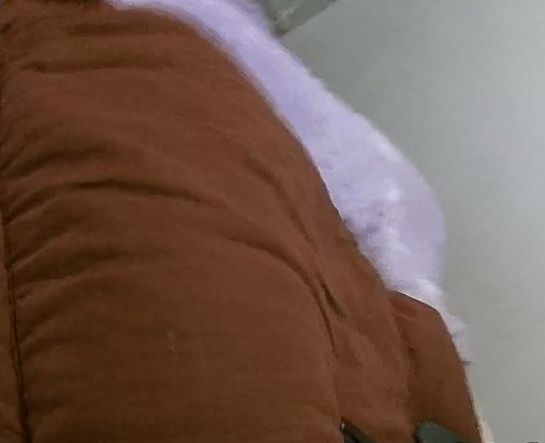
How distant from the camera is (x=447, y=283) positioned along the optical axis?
61.67 inches

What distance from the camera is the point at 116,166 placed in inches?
4.86

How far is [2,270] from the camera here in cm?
11.0

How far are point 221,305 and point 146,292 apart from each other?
17 mm

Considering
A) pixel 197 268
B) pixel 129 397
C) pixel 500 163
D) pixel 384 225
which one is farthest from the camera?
pixel 500 163

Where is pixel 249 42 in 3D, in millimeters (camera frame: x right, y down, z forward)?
(-21, -213, 567)

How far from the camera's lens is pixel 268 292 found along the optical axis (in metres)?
0.117

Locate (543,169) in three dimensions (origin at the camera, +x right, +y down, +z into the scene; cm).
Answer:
(91.5, -20.4, 150.8)

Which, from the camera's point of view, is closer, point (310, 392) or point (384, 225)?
point (310, 392)

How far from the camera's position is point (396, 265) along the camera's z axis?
0.600 m

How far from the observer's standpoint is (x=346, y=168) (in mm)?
678

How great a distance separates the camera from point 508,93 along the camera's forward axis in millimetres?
1674

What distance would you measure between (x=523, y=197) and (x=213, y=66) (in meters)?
1.593

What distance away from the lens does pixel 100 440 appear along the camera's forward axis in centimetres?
8.4

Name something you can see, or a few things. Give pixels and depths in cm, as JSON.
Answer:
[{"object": "white floor", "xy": [531, 135], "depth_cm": 157.2}, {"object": "brown padded garment", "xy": [153, 283], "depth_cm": 10.5}]

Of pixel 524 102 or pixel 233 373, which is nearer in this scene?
pixel 233 373

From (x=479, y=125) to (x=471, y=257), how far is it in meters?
0.498

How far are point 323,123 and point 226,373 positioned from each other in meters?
0.596
